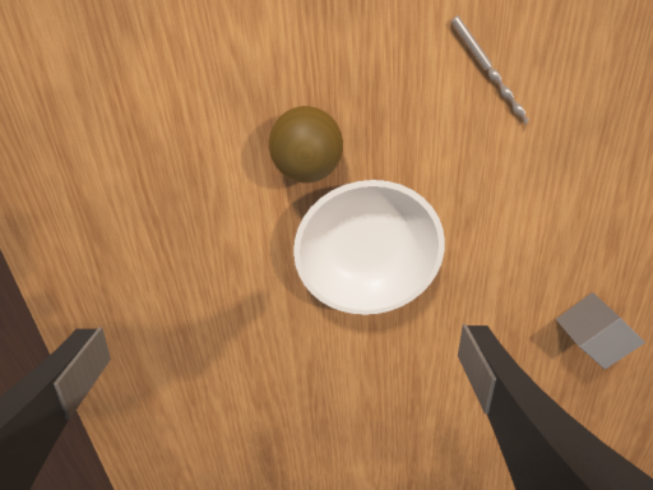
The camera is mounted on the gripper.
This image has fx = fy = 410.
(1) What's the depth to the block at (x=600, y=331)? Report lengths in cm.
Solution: 23.0cm
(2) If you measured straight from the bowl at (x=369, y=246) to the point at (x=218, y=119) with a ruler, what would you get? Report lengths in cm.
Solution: 10.2cm
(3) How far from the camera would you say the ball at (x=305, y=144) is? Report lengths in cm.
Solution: 17.3cm
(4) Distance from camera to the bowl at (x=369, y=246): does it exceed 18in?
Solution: no
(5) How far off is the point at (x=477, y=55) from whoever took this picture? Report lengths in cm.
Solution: 18.6cm
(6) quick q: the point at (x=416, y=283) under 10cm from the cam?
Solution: no
